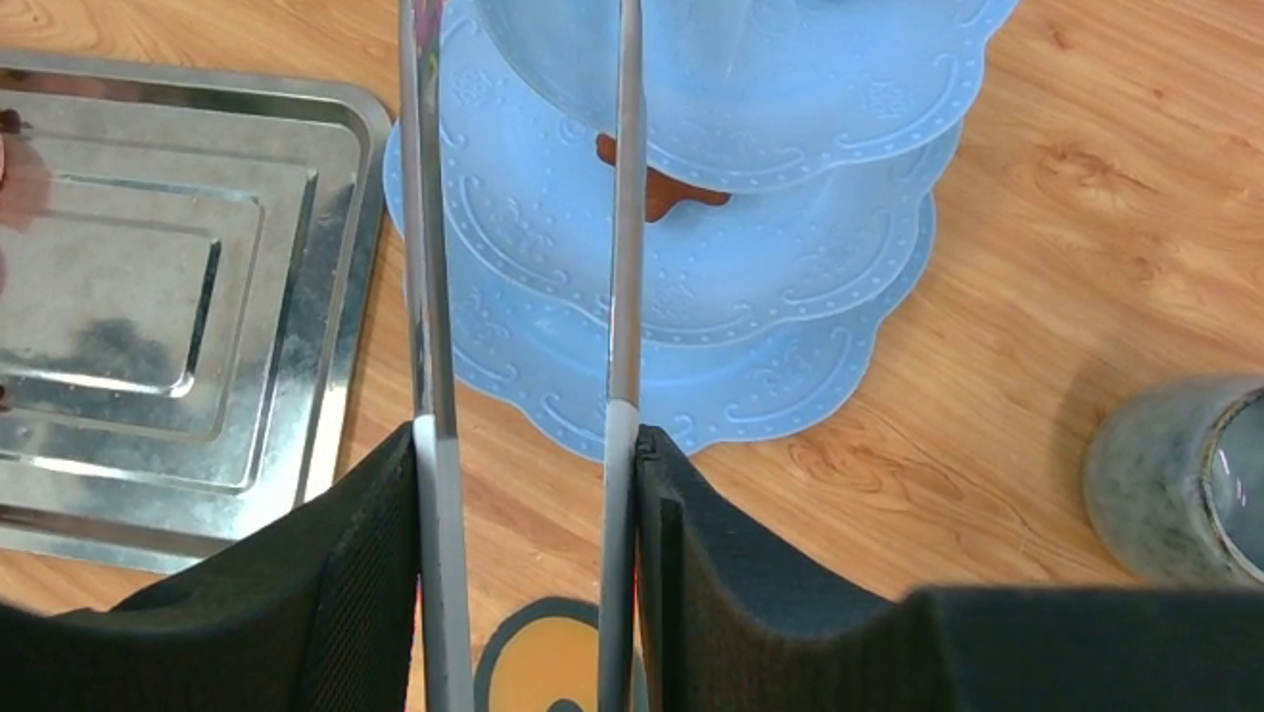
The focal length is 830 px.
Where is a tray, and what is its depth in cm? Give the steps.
Pixel: (154, 306)
Edge pixels: (36, 552), (88, 59)
Span in the image = √((88 − 36)² + (552 − 59)²) = 496 px
Real span ≈ 26.1 cm
Depth = focal length × real span / span in the image = 830 × 26.1 / 496 = 43.7 cm
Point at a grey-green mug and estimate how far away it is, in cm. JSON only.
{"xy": [1238, 459], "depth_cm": 36.6}
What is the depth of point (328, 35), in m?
0.449
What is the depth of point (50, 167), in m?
0.445
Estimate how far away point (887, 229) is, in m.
0.292
